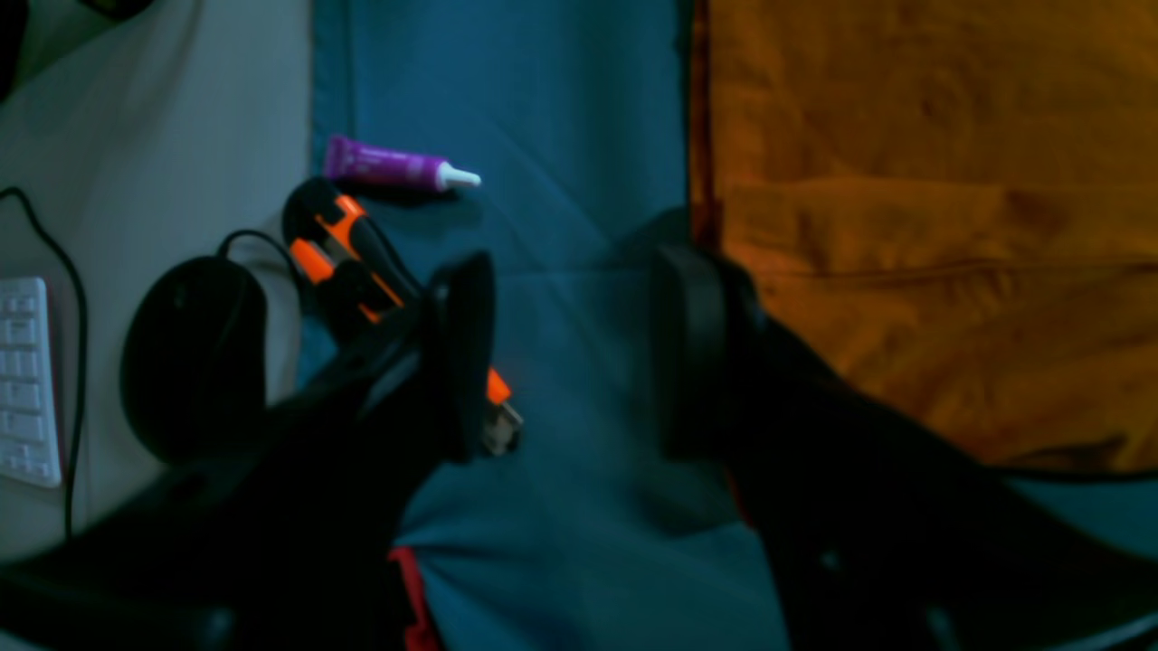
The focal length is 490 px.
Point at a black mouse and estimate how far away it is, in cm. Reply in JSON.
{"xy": [190, 353], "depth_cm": 23.6}
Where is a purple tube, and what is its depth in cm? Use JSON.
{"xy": [388, 166], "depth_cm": 22.8}
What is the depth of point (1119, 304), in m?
0.167
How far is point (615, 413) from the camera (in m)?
0.213
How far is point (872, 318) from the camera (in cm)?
18.5
